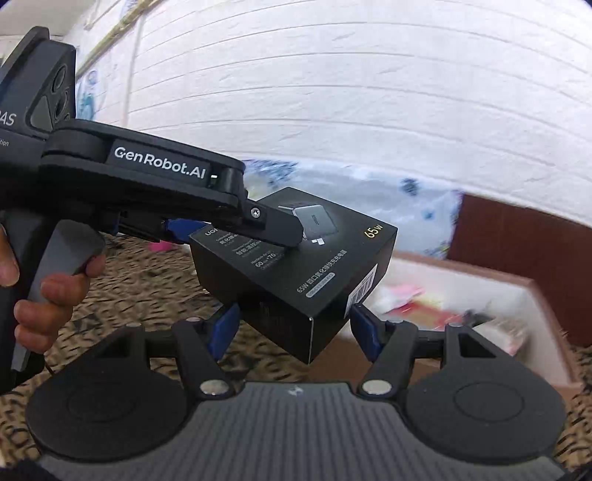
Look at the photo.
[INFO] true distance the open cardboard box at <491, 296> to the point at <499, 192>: 18.3 cm
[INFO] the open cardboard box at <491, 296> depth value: 38.2 cm
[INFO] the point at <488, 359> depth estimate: 5.8 cm
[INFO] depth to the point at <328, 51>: 45.9 cm
